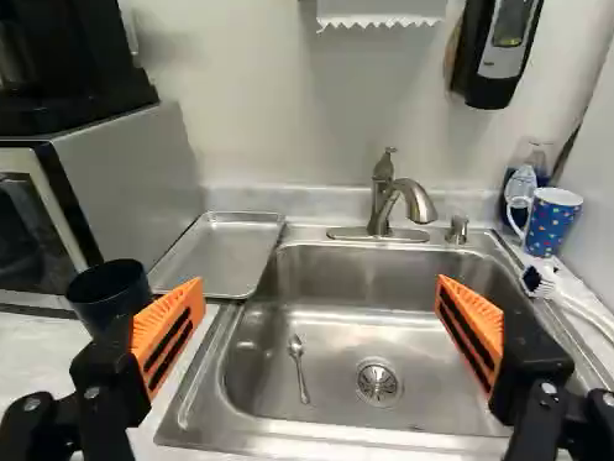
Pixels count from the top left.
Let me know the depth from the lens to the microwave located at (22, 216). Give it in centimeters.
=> approx. 40.7 cm
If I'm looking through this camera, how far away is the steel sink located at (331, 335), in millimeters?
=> approx. 700 mm
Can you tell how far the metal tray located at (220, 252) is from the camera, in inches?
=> approx. 26.3 in
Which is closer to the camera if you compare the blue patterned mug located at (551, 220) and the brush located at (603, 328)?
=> the brush
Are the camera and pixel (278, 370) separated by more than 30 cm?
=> yes
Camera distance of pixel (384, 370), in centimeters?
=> approx. 63.1 cm
